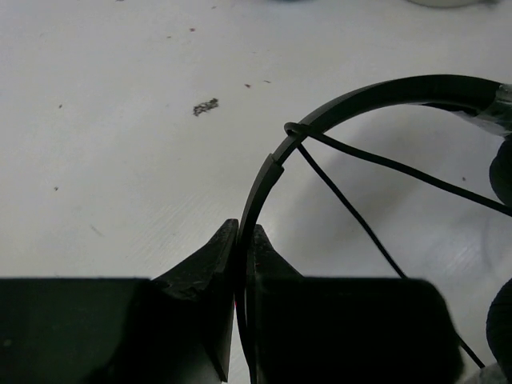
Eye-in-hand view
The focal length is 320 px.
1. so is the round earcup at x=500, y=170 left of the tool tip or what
No
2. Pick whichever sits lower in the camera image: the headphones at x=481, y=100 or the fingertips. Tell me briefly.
In the camera image, the fingertips appear lower than the headphones at x=481, y=100.
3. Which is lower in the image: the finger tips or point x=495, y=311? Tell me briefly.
Point x=495, y=311 is lower in the image.
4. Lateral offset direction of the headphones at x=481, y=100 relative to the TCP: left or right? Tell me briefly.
The lateral correction needed for the headphones at x=481, y=100 is to the right.
